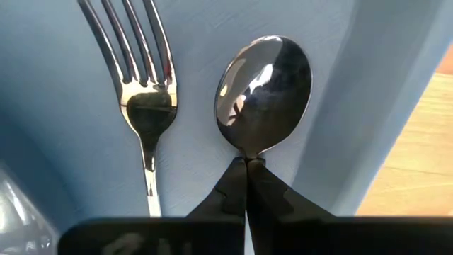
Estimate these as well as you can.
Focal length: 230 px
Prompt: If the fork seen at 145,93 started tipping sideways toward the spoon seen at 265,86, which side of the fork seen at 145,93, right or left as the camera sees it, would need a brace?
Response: right

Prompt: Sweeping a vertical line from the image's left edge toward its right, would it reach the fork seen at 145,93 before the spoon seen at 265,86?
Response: yes

